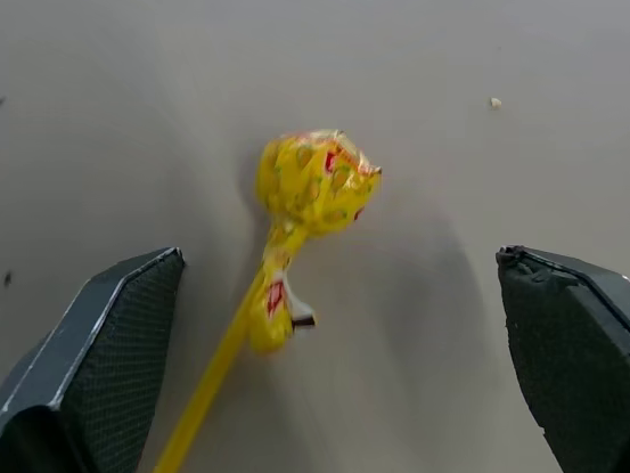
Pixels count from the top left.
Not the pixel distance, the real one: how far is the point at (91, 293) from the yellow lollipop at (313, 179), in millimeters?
51 mm

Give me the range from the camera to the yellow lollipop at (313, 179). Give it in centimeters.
10.0 cm

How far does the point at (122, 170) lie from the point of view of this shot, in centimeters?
11.1 cm

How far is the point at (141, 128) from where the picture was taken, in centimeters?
11.5 cm

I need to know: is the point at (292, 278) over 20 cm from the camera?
no

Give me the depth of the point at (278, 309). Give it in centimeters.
9.6 cm

